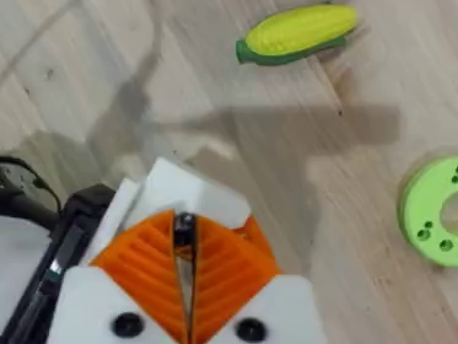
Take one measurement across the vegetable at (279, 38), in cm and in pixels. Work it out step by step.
Physical span ≈ 9.4 cm
Edge pixels: (236, 53), (356, 14)
Span in the image = √((356 − 236)² + (53 − 14)²) = 126 px
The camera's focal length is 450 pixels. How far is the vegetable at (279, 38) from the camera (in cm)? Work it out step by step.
Depth = focal length × physical span ÷ span in the image = 450 × 9.4 ÷ 126 = 33.6 cm
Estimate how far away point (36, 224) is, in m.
0.216
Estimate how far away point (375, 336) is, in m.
0.398
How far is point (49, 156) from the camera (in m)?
0.413
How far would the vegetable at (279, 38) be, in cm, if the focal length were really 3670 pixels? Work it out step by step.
Depth = focal length × physical span ÷ span in the image = 3670 × 9.4 ÷ 126 = 273.8 cm
